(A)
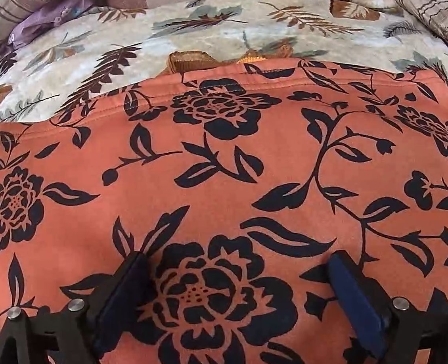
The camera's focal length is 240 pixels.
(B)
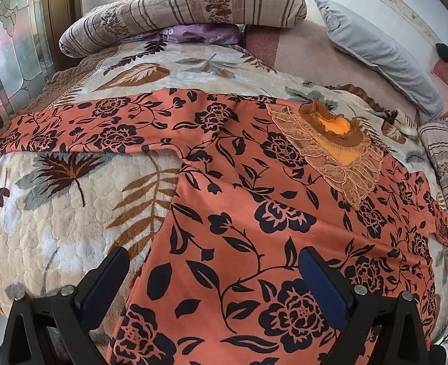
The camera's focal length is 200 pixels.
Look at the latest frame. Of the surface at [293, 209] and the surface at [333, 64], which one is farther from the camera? the surface at [333, 64]
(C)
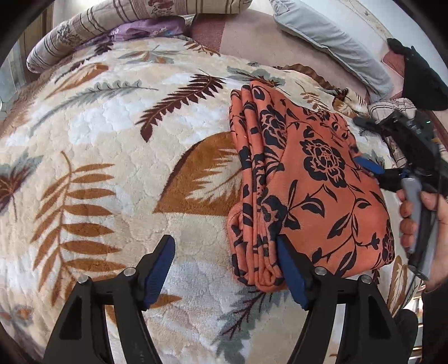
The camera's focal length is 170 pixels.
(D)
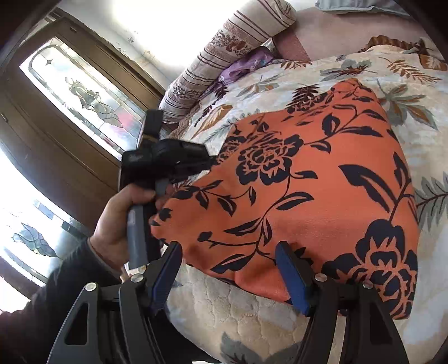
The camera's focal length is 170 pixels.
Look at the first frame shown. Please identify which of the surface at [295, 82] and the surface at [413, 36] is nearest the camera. the surface at [295, 82]
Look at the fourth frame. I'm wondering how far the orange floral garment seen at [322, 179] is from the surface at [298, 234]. 45 millimetres
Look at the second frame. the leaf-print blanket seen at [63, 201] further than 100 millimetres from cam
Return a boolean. true
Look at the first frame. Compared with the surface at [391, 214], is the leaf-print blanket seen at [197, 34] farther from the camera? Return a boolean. true
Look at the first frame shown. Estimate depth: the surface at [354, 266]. 83 millimetres
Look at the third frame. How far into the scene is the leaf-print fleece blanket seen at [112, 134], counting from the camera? 163 millimetres
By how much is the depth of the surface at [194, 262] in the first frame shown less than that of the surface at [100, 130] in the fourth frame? 626 millimetres
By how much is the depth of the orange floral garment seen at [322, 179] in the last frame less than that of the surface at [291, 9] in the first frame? 226 millimetres
